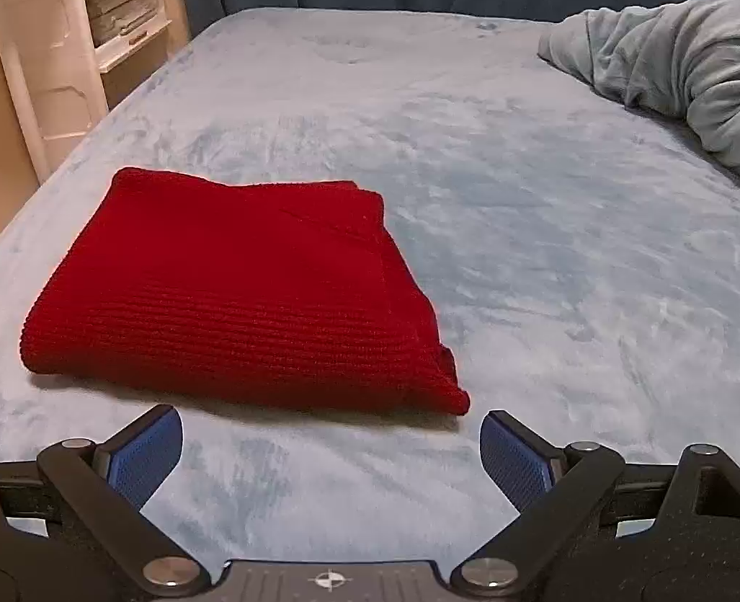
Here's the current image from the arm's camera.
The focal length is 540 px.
Q: How far is the spot at pixel (494, 99) away from the spot at pixel (160, 392)? Answer in centimetres. Use a full sentence.
A: The spot at pixel (494, 99) and the spot at pixel (160, 392) are 72.9cm apart.
Q: How far is the spot at pixel (494, 99) from me, looking through this camera? Answer in centimetres. Tell me briefly.
A: The spot at pixel (494, 99) is at a depth of 85.5cm.
Q: Which of these is closer to the viewer: the spot at pixel (645, 130) or the spot at pixel (160, 392)? Use a full sentence.
A: In this photo, of the spot at pixel (645, 130) and the spot at pixel (160, 392), the one closer to the camera is the spot at pixel (160, 392).
Q: How far back from the lens is the spot at pixel (537, 90)? Answer in centimetres. Answer in a sentence.
A: The camera's distance to the spot at pixel (537, 90) comes out to 91.3cm.
Q: Identify whichever of the spot at pixel (656, 249) and the spot at pixel (593, 456) lies farther from the camera. Use a full sentence.
A: Between the spot at pixel (656, 249) and the spot at pixel (593, 456), the greater distance from the camera belongs to the spot at pixel (656, 249).
Q: Is the spot at pixel (596, 301) more than 20cm from where the picture was taken?
A: yes
Q: what is distance between the spot at pixel (596, 301) and the spot at pixel (645, 130)
Answer in centimetres. Use a full sentence.
A: Going straight from the spot at pixel (596, 301) to the spot at pixel (645, 130) covers 49.9cm.
